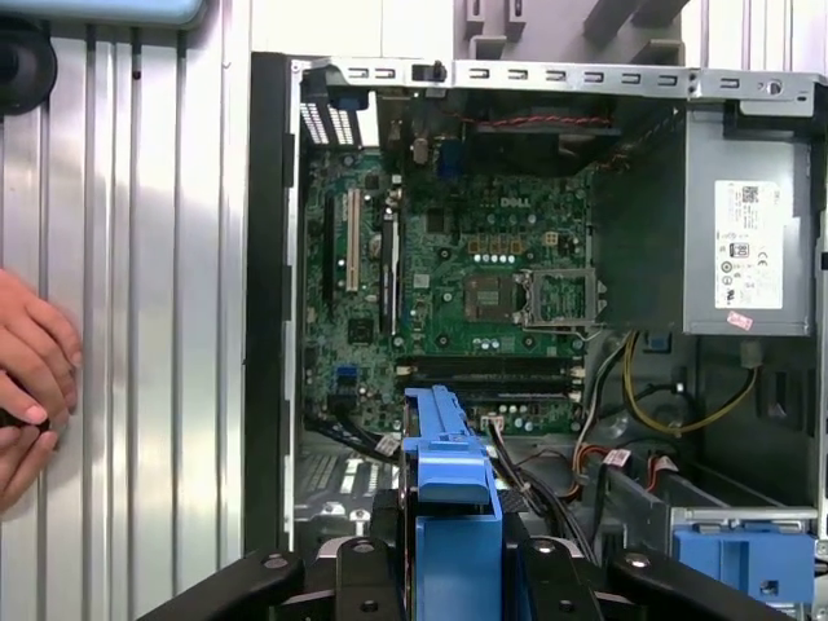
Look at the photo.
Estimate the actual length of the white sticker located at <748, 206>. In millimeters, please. Somewhere around 78 millimeters.
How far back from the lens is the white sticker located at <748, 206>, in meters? Approximately 0.310 meters.
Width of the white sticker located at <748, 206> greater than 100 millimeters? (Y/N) N
